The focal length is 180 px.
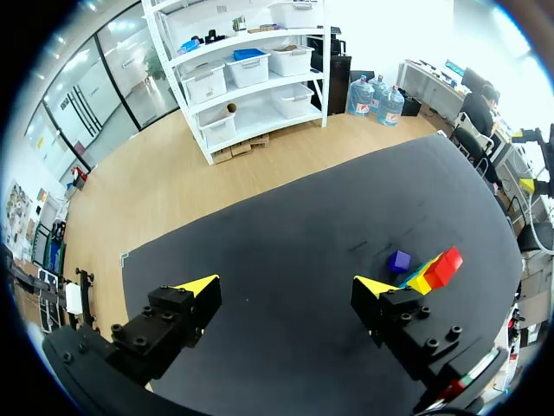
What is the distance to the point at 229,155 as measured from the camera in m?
1.418

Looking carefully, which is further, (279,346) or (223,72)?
(223,72)

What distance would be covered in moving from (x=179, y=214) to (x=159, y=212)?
0.222m

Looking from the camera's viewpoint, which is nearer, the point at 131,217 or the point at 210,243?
the point at 210,243

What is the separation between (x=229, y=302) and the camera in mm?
280

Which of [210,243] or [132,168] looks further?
[132,168]

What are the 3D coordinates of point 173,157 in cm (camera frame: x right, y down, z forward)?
(-112.3, -54.8, 152.6)

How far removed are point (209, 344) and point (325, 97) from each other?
169.0 centimetres

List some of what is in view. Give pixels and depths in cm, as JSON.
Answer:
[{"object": "purple cube", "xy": [398, 261], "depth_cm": 26.2}]

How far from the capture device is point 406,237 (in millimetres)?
310

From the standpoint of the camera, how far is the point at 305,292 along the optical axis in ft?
0.926

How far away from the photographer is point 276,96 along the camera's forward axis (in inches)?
51.62

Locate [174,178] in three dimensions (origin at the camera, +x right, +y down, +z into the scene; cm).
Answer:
(-98.2, -29.9, 138.2)

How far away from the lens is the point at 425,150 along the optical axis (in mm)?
431

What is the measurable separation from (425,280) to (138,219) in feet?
5.833

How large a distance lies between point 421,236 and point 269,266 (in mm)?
319

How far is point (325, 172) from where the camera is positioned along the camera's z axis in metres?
0.399

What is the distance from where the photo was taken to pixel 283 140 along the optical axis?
1.489 m
